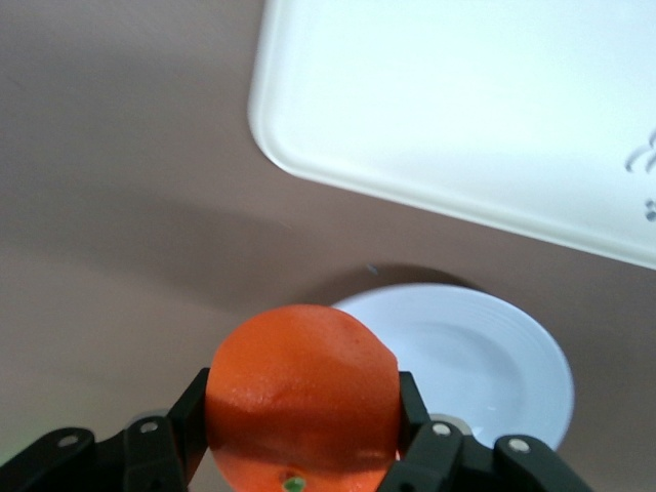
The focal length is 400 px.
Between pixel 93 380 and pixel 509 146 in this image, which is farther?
pixel 93 380

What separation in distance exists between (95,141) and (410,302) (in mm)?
235

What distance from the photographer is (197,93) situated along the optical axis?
0.244 metres

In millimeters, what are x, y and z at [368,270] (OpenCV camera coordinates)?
(26, 14, 283)

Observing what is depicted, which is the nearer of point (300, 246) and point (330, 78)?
point (330, 78)

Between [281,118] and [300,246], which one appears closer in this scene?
[281,118]

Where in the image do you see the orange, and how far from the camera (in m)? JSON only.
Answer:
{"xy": [302, 394], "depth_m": 0.119}

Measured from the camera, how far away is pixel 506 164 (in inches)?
9.72

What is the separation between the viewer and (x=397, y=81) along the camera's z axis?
9.15 inches

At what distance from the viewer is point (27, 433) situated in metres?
0.363

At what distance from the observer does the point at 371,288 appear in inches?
11.37

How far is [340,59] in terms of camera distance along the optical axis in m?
0.229

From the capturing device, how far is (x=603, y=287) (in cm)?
27.8

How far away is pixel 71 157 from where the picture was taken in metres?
0.263

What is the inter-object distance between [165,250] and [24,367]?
7.03 inches

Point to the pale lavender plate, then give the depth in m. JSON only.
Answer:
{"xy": [482, 359], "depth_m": 0.298}

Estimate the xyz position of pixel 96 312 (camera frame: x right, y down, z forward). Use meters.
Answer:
(-0.183, 0.048, 0.309)

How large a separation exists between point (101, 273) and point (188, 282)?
0.216 feet

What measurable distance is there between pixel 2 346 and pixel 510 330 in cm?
40.2
